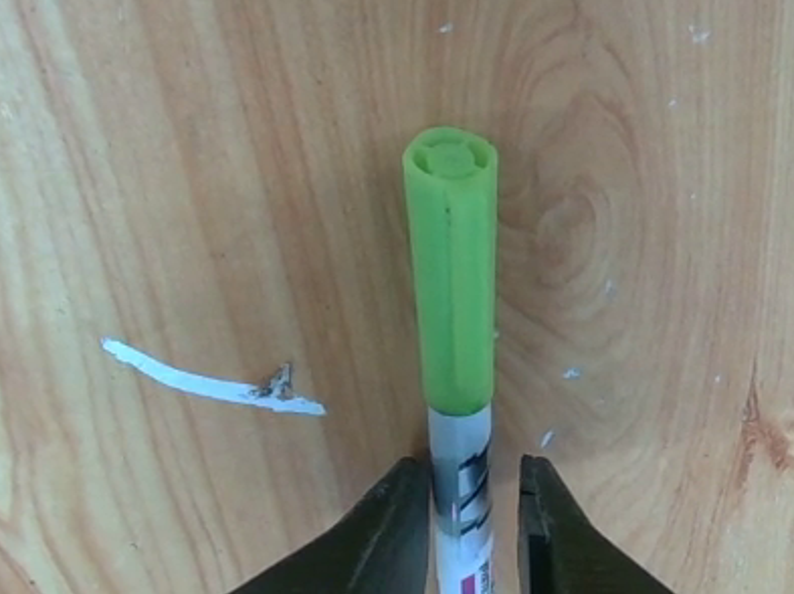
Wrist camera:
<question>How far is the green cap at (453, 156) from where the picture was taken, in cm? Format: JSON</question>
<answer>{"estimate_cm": 11.3}</answer>
